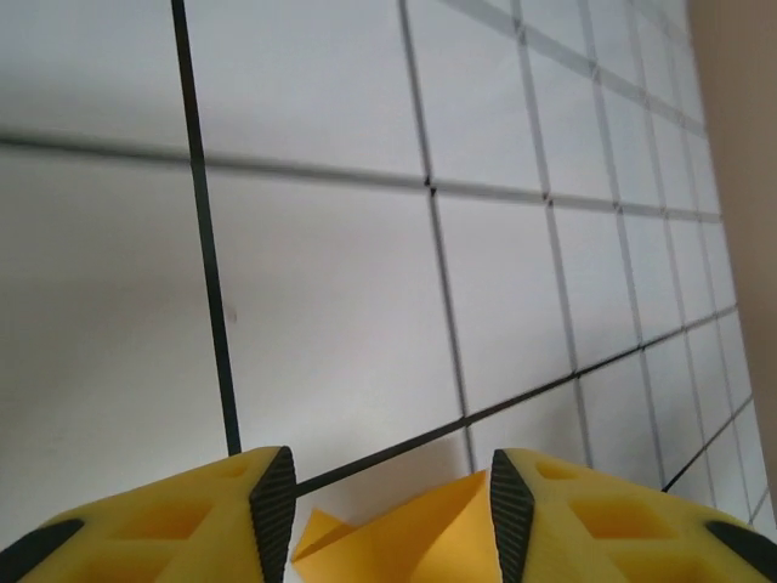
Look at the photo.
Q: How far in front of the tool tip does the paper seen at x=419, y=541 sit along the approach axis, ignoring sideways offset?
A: About 3.9 centimeters
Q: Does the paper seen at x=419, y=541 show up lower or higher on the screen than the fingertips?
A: Lower
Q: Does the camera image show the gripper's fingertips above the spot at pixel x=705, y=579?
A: Yes
